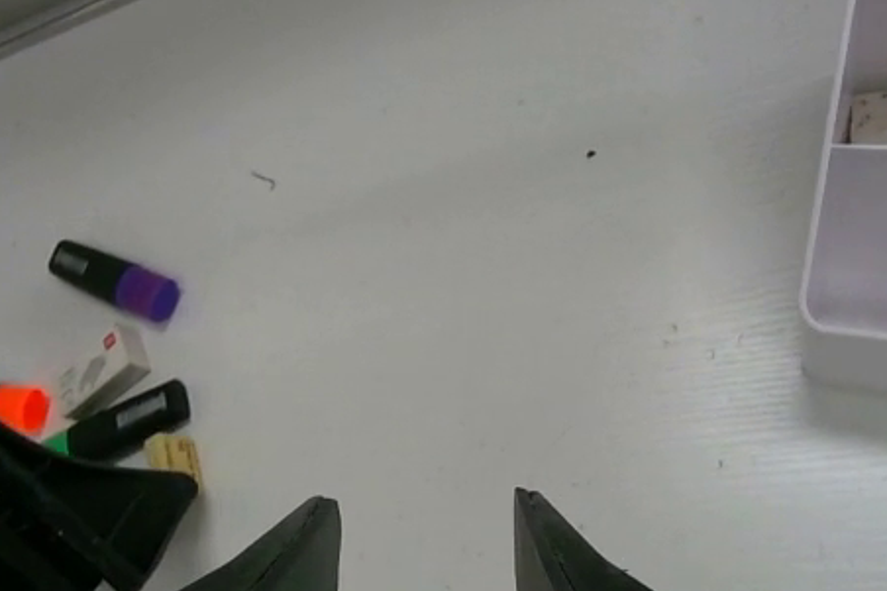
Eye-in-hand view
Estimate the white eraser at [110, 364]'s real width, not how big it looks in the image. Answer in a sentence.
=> It's about 3.4 centimeters across.
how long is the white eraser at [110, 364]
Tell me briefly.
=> 6.0 centimeters end to end.
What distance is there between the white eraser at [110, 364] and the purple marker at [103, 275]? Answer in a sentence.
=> My estimate is 5.6 centimeters.
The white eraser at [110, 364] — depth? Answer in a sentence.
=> I'd say 42.3 centimeters.
